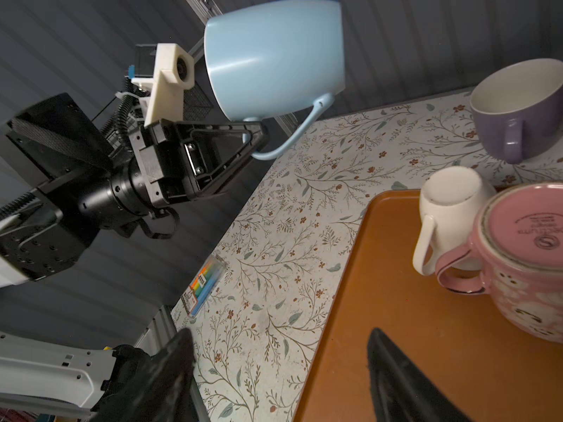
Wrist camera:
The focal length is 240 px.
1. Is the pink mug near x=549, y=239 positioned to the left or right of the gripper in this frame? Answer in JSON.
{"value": "right"}
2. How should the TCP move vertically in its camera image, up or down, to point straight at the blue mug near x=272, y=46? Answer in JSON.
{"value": "up"}
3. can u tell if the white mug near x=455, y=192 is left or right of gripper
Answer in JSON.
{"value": "right"}
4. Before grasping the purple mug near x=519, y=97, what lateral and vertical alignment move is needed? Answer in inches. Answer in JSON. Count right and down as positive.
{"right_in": 12.9, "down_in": -2.6}
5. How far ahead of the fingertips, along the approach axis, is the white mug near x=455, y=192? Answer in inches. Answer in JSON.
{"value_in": 6.2}
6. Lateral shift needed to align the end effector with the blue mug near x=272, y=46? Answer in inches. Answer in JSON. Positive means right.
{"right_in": -0.1}
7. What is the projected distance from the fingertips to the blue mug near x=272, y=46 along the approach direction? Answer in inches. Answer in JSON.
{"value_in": 5.6}
